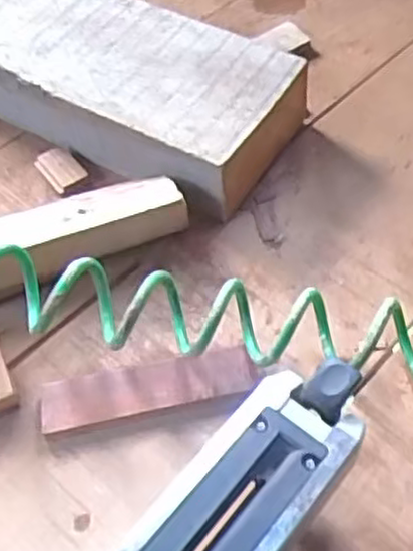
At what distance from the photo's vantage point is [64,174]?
0.64 m

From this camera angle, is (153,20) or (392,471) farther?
(153,20)

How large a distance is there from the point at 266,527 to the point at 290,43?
50.3cm

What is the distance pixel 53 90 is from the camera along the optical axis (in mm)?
621

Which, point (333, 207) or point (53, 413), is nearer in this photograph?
point (53, 413)

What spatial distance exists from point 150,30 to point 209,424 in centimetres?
36.1

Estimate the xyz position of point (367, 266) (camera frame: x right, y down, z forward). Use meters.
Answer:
(0.130, -0.007, 0.580)

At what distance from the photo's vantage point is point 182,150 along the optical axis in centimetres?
56.7

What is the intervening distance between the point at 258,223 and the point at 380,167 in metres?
0.13

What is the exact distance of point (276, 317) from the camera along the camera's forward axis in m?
0.56

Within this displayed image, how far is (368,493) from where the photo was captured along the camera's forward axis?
0.47m

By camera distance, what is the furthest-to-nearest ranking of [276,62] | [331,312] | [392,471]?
1. [276,62]
2. [331,312]
3. [392,471]

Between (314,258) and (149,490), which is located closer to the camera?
(149,490)

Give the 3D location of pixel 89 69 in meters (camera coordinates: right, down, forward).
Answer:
(-0.101, -0.179, 0.630)

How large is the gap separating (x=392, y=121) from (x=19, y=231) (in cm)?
35.5

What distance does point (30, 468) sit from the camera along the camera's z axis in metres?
0.49

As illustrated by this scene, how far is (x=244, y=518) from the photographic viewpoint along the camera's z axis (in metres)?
0.40

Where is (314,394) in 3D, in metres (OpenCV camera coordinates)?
(0.064, 0.069, 0.430)

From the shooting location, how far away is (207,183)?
58.1 centimetres

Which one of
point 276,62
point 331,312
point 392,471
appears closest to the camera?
point 392,471

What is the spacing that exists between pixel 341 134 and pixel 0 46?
0.32m

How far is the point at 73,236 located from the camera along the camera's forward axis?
0.55 meters

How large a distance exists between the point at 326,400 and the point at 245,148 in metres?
0.23
